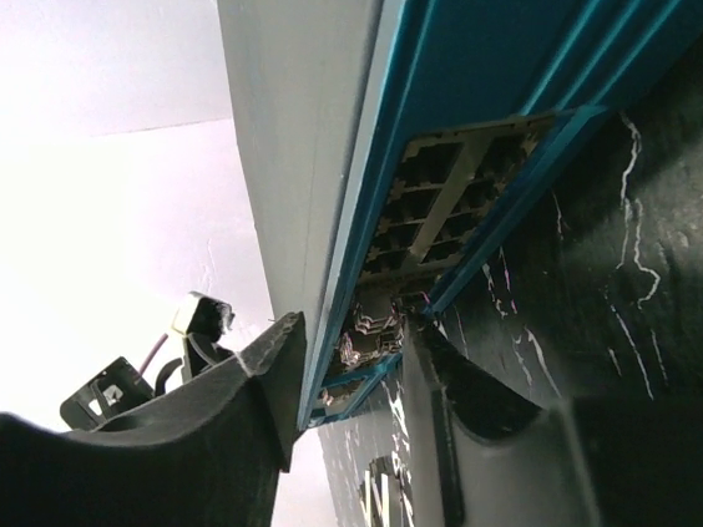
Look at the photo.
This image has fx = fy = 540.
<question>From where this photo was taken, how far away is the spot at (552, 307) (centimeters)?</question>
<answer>11.4</answer>
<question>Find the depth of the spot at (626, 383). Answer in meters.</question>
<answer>0.095</answer>
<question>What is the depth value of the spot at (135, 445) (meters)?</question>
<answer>0.052</answer>
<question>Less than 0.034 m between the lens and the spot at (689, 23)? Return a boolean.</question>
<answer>false</answer>
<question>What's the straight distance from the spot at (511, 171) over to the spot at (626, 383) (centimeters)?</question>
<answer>4.4</answer>
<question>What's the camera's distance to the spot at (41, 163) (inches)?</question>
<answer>35.4</answer>
